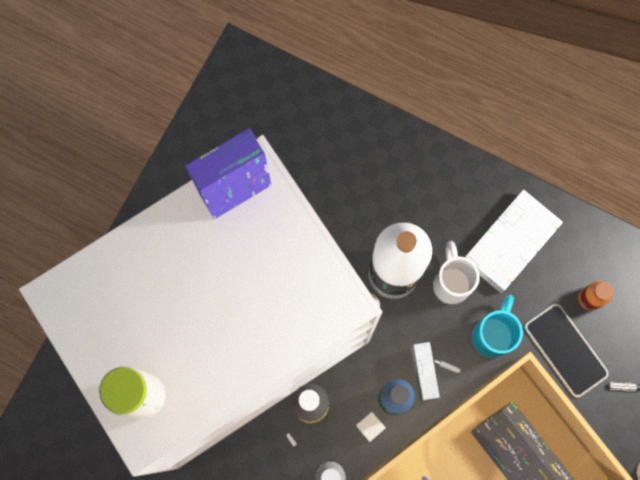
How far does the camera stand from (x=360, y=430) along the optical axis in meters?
1.787

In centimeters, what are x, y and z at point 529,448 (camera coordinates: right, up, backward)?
(34.2, -34.0, -172.9)

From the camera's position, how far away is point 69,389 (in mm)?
1837

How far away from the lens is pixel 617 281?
73.57 inches

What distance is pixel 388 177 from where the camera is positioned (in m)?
1.906

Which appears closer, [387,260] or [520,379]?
[387,260]

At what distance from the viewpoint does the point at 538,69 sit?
2813 mm

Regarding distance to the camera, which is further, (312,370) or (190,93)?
(190,93)

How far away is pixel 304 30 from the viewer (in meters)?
2.836

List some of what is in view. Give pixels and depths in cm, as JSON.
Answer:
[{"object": "box", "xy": [513, 241], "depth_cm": 184.4}, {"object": "mug", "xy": [455, 277], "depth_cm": 186.7}]

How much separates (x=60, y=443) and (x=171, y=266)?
1.810 feet

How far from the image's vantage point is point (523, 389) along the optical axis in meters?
1.831

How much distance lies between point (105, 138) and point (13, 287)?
1.484 ft

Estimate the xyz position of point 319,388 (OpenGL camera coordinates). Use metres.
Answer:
(-0.001, -0.237, -1.689)

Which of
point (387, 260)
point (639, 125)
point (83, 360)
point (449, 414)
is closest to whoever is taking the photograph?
point (83, 360)

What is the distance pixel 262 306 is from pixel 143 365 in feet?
0.579

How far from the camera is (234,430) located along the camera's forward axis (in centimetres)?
181.5

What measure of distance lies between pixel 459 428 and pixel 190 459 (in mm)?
463
